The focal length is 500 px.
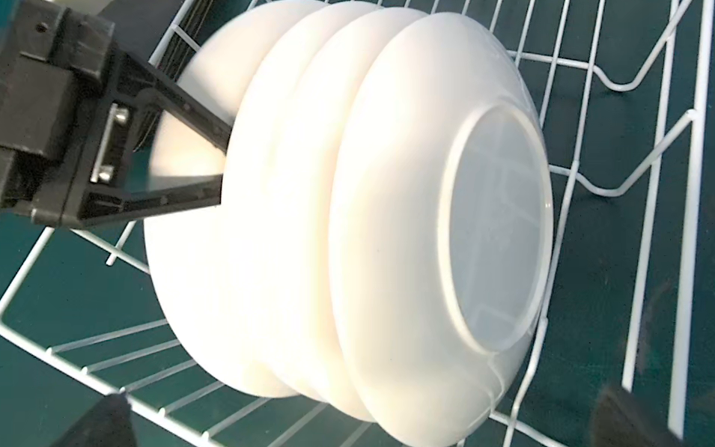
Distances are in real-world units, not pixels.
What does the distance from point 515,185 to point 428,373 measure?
9.9 cm

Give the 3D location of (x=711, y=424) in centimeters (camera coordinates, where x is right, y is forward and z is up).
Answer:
(19.1, 29.7, -9.8)

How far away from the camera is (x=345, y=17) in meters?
0.230

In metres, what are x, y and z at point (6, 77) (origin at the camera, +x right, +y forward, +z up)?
(-0.109, 0.149, 0.043)

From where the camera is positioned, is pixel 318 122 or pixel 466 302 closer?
pixel 318 122

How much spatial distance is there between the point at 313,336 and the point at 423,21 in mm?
138

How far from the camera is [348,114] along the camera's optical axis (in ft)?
0.655

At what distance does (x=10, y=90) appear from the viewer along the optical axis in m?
0.149

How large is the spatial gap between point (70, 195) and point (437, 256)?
138 mm

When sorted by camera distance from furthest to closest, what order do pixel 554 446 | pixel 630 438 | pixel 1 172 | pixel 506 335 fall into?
pixel 554 446 > pixel 506 335 > pixel 1 172 > pixel 630 438

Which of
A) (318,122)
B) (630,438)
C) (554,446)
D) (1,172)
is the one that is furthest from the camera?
(554,446)

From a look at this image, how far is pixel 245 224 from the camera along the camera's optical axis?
200 mm

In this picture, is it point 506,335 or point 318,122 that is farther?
point 506,335

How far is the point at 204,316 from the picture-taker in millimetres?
219

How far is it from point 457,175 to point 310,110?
0.222 ft

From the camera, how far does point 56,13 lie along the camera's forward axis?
152mm

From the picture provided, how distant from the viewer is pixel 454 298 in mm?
217

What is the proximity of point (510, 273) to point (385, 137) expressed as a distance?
10.5 centimetres

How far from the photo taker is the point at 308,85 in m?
0.204

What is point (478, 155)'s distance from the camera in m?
0.228

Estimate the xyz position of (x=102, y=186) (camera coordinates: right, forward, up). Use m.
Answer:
(-0.088, 0.174, 0.013)

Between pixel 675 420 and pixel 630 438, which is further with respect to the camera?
pixel 675 420
